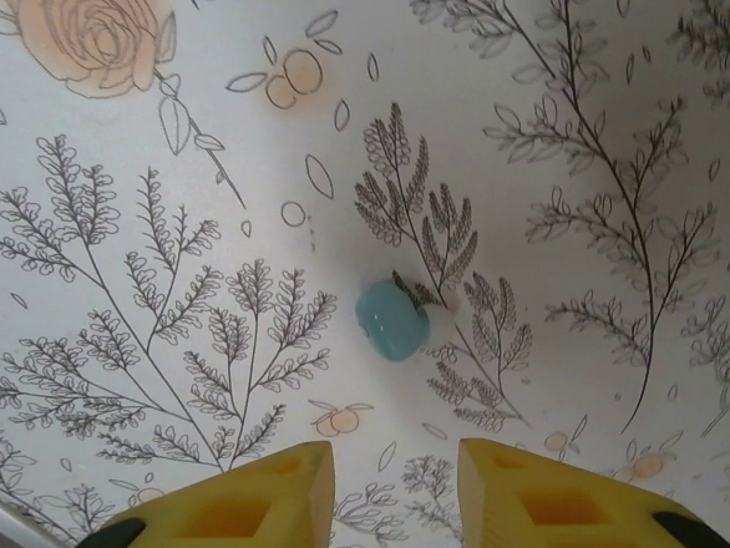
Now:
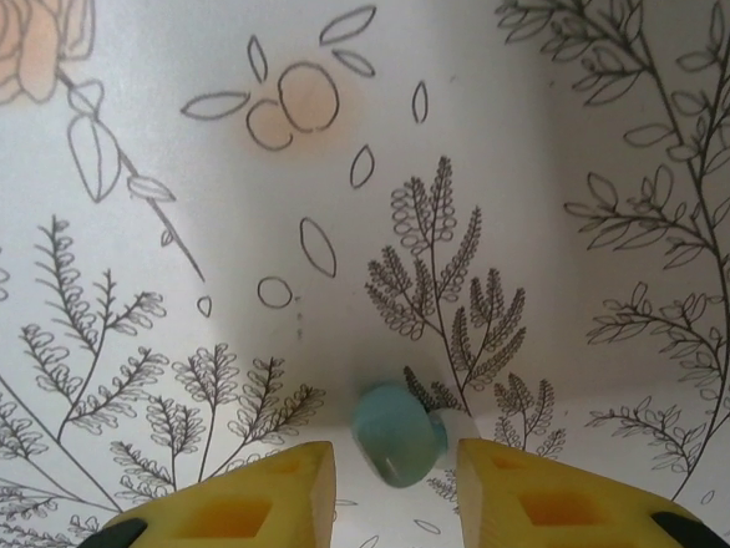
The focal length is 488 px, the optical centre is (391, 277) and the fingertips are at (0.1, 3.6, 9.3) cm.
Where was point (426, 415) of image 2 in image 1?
[414, 310]
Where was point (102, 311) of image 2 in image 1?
[178, 238]
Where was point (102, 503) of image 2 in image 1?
[178, 412]
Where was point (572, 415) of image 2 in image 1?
[531, 310]
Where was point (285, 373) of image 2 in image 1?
[306, 281]
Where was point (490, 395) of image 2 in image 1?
[461, 293]
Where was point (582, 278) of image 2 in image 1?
[510, 186]
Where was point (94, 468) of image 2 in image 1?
[172, 378]
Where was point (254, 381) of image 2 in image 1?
[284, 290]
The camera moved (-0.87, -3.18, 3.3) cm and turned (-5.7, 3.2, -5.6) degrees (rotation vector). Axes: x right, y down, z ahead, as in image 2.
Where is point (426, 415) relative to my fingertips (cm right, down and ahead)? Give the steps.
Same point in image 1: (414, 310)
Lens distortion: small
Corrected for the turn = (414, 310) rotated by (5.7, -3.2, 5.6) degrees = (386, 262)
Disparity in y = 262 - 415 = -153 px
Pixels from centre = 262 - 277 = -15 px
Depth = (focal length * move down - pixels from centre * move ahead) / disparity = (488 * (-3.18) - (-15) * 3.3) / (-153) = (-1551.84 - (-49.5)) / (-153) = -1502.34 / (-153) = 9.8 cm
Right of the camera = (x - centre x) * depth / focal length = (426 - 391) * 9.8 / 488 = 0.7 cm
Down from the camera = (y - centre y) * depth / focal length = (415 - 277) * 9.8 / 488 = 2.8 cm
Offset = (right, down, depth) - fingertips = (0.7, 2.8, 9.8) - (0.1, 3.6, 9.3) = (0.6, -0.8, 0.5) cm
Between the fingers? maybe
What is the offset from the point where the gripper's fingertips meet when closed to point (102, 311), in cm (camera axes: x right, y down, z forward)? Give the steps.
Same point in image 1: (178, 238)
Lens distortion: small
Corrected for the turn = (178, 238) rotated by (5.7, -3.2, 5.6) degrees = (149, 164)
Disparity in y = 164 - 311 = -147 px
Pixels from centre = 164 - 277 = -113 px
Depth = (focal length * move down - pixels from centre * move ahead) / disparity = (488 * (-3.18) - (-113) * 3.3) / (-147) = (-1551.84 - (-372.9)) / (-147) = -1178.94 / (-147) = 8.0 cm
Right of the camera = (x - centre x) * depth / focal length = (102 - 391) * 8.0 / 488 = -4.7 cm
Down from the camera = (y - centre y) * depth / focal length = (311 - 277) * 8.0 / 488 = 0.6 cm
Offset = (right, down, depth) - fingertips = (-4.7, 0.6, 8.0) - (0.1, 3.6, 9.3) = (-4.8, -3.0, -1.3) cm
Between the fingers? no
